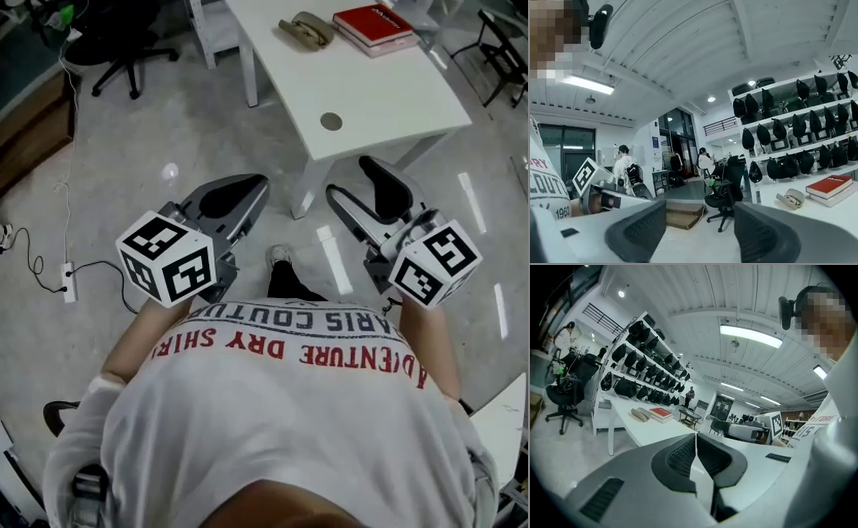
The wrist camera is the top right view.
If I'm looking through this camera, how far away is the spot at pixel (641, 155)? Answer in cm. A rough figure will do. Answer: The spot at pixel (641, 155) sits about 314 centimetres away.
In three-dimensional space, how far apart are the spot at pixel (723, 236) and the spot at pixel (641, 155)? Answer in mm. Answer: Estimated: 3030 millimetres.
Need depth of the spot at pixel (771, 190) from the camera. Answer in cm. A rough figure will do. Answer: The depth is 65 centimetres.
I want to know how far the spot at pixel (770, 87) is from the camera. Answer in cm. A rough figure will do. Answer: The depth is 116 centimetres.
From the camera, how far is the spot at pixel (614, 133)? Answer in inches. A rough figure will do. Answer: Approximately 111 inches.
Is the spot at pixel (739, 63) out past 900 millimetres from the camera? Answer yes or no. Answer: Yes.
